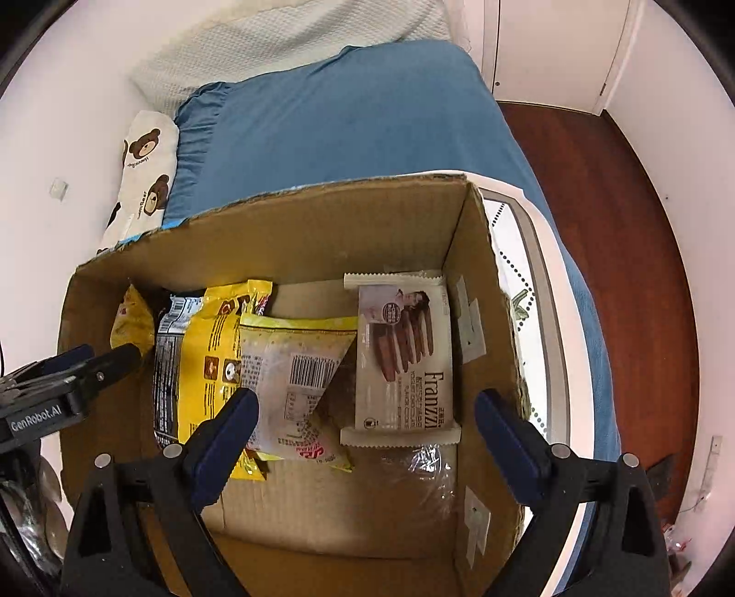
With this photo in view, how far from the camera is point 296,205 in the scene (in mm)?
126

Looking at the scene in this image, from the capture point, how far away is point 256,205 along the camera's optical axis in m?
0.124

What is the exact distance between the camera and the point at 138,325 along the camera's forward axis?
0.186m

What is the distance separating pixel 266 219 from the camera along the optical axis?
0.133m

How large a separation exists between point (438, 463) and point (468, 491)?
0.033 metres

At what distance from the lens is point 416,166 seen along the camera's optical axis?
59.2 cm

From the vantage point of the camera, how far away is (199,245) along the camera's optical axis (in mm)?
149

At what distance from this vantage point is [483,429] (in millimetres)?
98

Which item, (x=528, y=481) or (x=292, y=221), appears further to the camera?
(x=292, y=221)

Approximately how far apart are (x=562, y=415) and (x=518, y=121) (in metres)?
1.438

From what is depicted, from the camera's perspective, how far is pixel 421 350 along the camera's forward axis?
0.167 meters

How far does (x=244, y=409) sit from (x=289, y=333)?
87 mm

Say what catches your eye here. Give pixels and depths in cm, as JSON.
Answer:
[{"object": "barcode", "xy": [299, 381], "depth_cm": 16.8}, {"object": "open cardboard box", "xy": [294, 230], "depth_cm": 14.5}, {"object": "bear-print pillow", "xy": [143, 170], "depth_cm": 71.9}, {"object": "beige Franzzi biscuit pack", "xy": [404, 354], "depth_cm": 16.7}, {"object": "black-and-yellow pack", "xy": [202, 358], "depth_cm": 18.2}, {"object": "blue bedsheet", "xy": [349, 120], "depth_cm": 66.0}]

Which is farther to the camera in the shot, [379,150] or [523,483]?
[379,150]

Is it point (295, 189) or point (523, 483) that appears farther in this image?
point (295, 189)

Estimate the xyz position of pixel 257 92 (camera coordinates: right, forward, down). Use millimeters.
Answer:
(-401, 780, -833)

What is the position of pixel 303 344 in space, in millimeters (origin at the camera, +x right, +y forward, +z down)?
(-37, 174, 19)

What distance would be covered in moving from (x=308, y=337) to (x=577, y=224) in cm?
118.1
